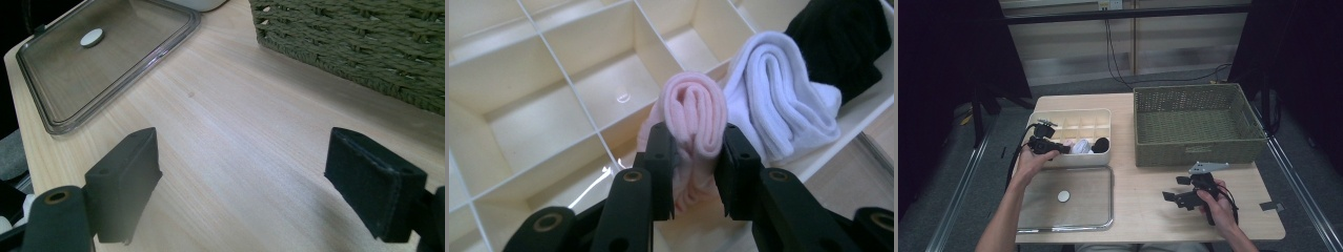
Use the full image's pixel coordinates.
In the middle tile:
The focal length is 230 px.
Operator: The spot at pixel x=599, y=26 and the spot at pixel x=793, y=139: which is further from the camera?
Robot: the spot at pixel x=599, y=26
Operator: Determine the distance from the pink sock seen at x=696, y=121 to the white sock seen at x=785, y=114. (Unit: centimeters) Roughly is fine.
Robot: approximately 5cm
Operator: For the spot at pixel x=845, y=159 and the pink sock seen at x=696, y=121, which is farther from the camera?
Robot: the spot at pixel x=845, y=159
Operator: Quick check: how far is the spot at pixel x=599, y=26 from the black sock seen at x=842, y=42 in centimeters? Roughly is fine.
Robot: approximately 14cm
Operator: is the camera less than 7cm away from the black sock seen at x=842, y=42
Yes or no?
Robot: no
